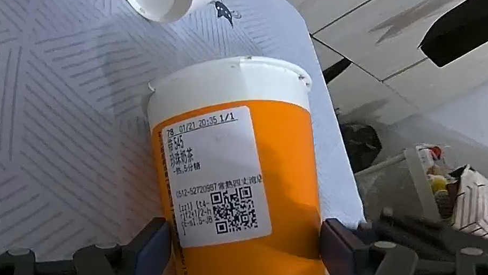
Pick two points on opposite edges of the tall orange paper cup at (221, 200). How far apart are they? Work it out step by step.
True size ~ 5.8 cm
Edge pixels: (163, 205), (317, 194)
Size in the image = sqrt((317 - 163)**2 + (205 - 194)**2) = 154 px
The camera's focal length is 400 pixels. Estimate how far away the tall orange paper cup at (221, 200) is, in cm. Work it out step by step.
Distance from the camera = focal length * true size / size in the image = 400 * 5.8 / 154 = 15.1 cm
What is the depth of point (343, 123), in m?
1.303
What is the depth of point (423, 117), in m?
1.309
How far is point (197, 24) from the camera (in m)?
0.264
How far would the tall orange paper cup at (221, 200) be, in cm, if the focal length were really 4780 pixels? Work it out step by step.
Distance from the camera = focal length * true size / size in the image = 4780 * 5.8 / 154 = 180.0 cm
